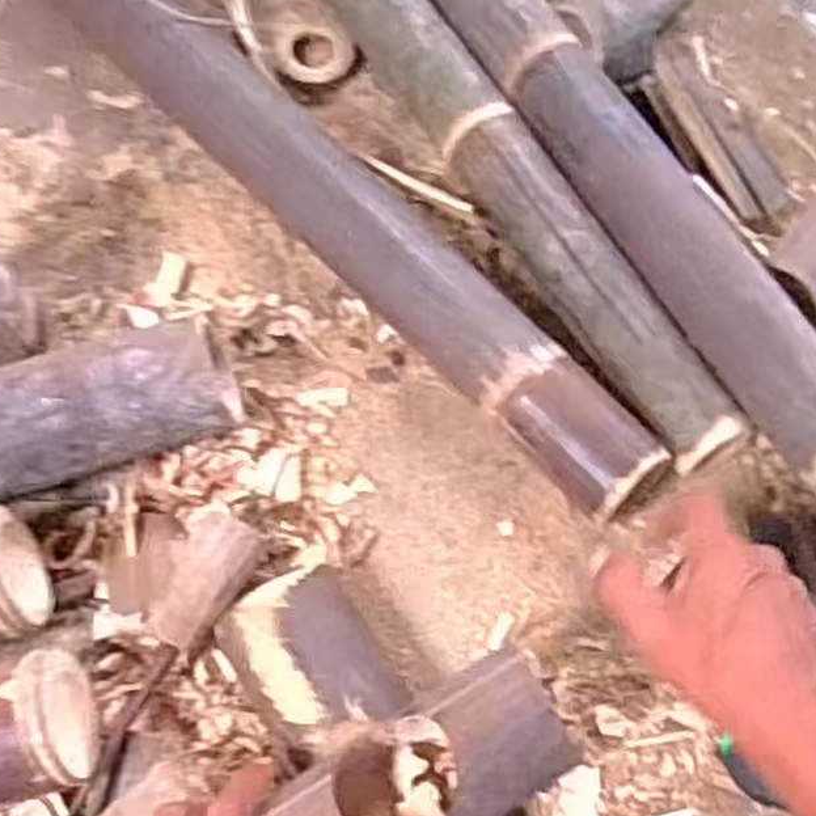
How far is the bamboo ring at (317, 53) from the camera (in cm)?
73.7
